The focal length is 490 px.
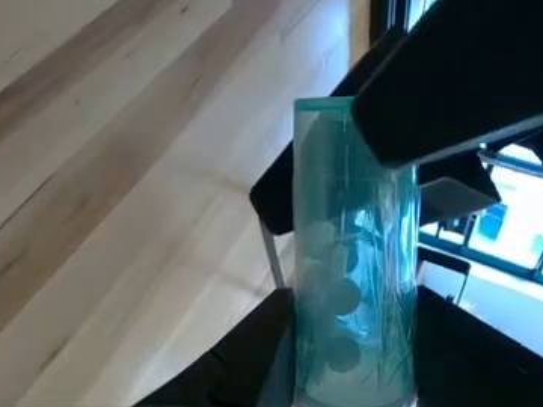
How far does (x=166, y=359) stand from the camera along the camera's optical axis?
367 millimetres

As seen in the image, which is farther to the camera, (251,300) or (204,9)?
(251,300)

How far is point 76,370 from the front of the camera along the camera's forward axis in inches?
11.01

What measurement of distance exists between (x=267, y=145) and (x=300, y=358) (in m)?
0.315

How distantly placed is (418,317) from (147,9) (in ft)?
0.683

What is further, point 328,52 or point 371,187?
point 328,52

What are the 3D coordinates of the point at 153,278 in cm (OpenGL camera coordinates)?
(-7.5, -4.8, -31.7)

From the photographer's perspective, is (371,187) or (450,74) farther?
(371,187)

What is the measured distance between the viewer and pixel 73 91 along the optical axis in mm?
219

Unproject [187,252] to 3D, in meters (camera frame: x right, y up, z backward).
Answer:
(-0.057, -0.034, -0.344)

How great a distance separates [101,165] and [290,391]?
0.188 m

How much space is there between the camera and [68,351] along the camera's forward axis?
268 millimetres

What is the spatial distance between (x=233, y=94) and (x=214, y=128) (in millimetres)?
27

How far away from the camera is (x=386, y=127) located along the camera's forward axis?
0.281 feet

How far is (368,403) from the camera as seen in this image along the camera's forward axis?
0.092 m

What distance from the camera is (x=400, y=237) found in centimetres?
9.5

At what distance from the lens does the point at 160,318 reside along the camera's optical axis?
34.1cm

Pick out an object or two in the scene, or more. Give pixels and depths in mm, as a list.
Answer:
- bottle [355,260]: 94 mm
